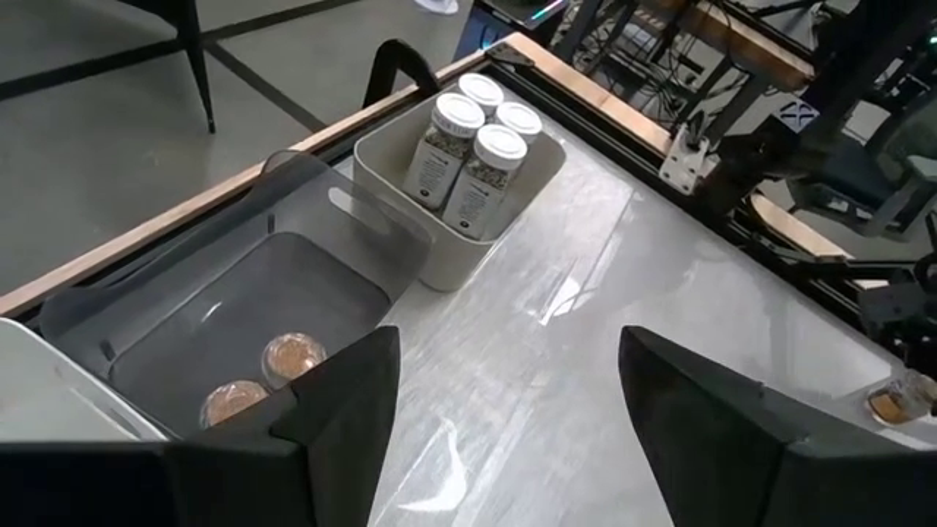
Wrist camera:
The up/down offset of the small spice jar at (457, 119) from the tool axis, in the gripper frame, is 36 millimetres up.
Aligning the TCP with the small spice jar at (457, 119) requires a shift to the left.
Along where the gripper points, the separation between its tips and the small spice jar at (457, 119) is 320 millimetres.
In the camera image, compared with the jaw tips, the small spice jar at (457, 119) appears higher.
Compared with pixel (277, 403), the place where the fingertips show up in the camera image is higher.
